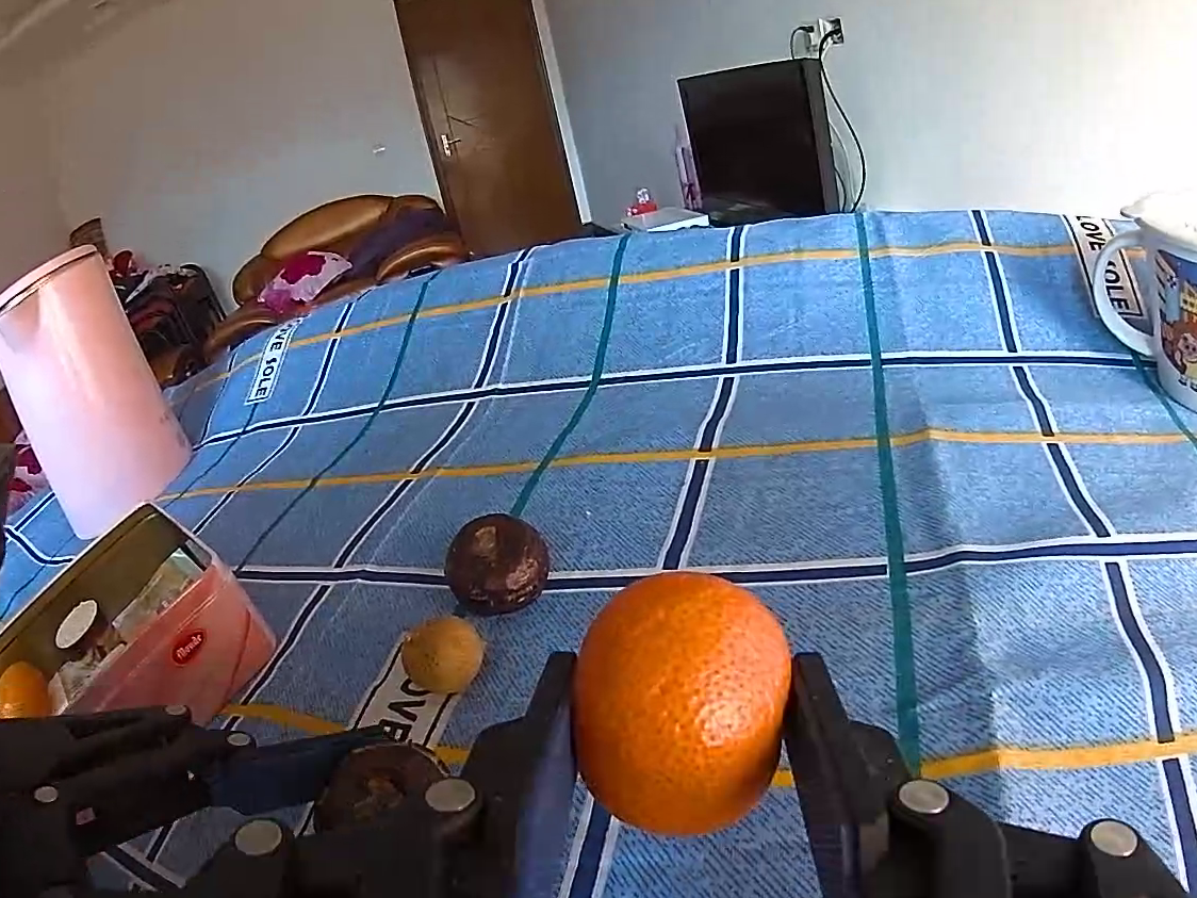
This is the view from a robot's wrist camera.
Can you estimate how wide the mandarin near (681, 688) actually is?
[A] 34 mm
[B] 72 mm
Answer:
A
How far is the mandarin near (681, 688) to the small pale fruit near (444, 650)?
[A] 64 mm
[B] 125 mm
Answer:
B
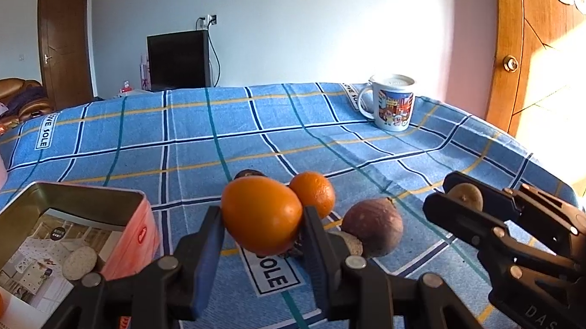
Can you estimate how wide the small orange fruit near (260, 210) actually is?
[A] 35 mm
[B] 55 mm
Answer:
A
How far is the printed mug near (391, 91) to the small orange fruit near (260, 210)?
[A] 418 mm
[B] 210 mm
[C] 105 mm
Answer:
A
